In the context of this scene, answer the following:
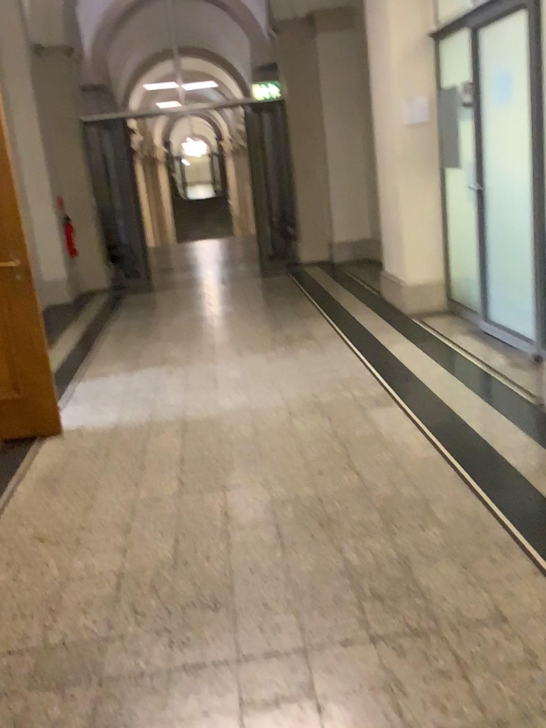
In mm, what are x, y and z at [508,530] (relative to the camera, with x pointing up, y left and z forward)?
(-602, -856, 2792)

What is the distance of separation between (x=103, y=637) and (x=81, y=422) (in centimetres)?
231

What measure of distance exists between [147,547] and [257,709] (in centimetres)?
105

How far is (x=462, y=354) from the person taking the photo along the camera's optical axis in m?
5.01

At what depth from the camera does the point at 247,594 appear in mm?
2557

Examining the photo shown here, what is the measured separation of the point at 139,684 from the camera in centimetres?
217

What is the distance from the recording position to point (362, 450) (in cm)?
368

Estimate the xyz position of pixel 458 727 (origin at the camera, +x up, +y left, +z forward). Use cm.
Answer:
(-89, -46, 190)

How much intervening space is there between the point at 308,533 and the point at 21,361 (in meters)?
2.16

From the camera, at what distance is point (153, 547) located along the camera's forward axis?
116 inches

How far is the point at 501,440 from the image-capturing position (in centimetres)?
360

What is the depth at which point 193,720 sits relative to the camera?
2.01m

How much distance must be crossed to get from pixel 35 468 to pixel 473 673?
2.56 meters

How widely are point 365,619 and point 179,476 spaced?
1.49 metres

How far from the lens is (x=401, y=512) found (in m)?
3.03

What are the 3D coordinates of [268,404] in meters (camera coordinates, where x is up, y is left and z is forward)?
(-0.24, 0.03, 4.51)

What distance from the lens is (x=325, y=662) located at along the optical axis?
2173mm
